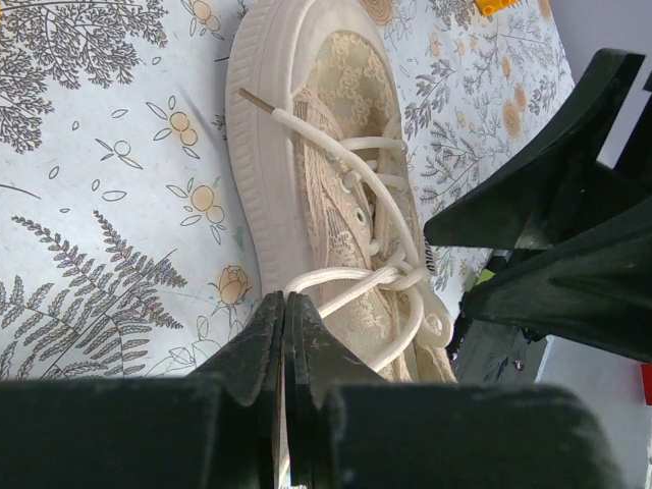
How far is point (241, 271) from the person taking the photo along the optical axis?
216mm

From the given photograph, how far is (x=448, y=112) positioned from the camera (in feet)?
1.23

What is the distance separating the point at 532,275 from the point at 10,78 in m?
0.21

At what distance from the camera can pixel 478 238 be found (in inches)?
9.19

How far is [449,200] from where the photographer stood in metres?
0.36

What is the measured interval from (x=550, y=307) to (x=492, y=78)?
329mm

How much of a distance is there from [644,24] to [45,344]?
0.72 meters

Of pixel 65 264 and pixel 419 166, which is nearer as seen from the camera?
pixel 65 264

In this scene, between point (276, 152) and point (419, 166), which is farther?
point (419, 166)

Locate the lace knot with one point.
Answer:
(391, 277)

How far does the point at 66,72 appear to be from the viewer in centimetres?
16.6

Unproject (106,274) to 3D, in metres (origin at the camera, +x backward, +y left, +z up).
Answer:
(-0.170, 0.088, -0.012)

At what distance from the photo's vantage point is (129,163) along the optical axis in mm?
181

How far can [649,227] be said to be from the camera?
0.16 meters

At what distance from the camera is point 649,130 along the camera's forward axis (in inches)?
8.12

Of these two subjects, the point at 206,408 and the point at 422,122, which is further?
the point at 422,122

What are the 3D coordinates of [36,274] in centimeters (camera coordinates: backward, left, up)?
(-15.3, 10.6, -1.1)

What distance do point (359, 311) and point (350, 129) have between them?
3.82 inches
